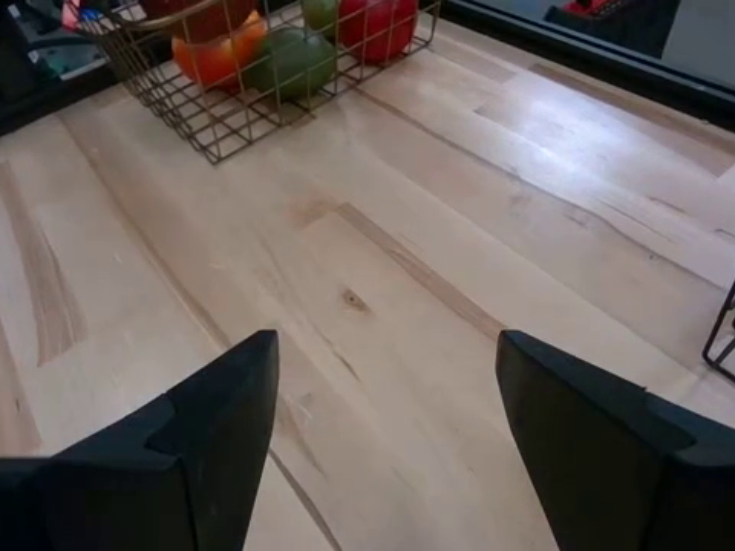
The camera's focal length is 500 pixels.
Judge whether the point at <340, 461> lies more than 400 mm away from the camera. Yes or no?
no
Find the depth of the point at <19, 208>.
369 mm
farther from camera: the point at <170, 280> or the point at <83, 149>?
the point at <83, 149>
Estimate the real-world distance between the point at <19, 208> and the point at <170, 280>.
165 mm
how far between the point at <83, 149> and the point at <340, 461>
349 mm
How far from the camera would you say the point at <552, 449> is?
85 mm
